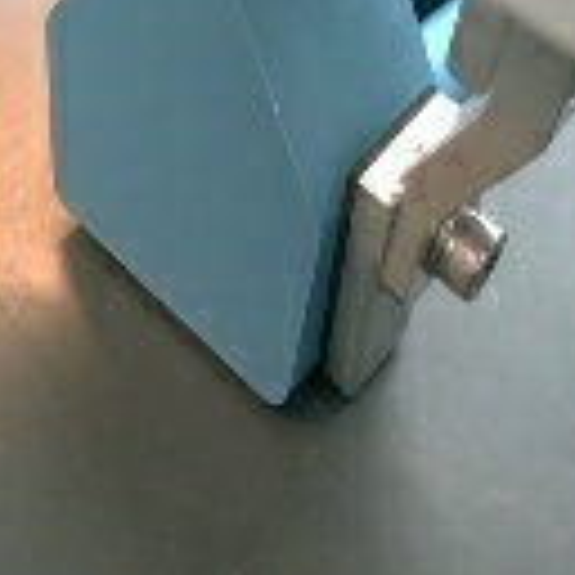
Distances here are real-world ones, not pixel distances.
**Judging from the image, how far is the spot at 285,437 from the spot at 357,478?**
0.5 in

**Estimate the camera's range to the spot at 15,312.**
5.3 in

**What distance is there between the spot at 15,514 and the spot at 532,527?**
3.5 in

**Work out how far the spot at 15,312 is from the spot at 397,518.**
3.1 in

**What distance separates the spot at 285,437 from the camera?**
5.0 in

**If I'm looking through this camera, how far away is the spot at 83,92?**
5.3 in

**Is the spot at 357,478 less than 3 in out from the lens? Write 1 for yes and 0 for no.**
0

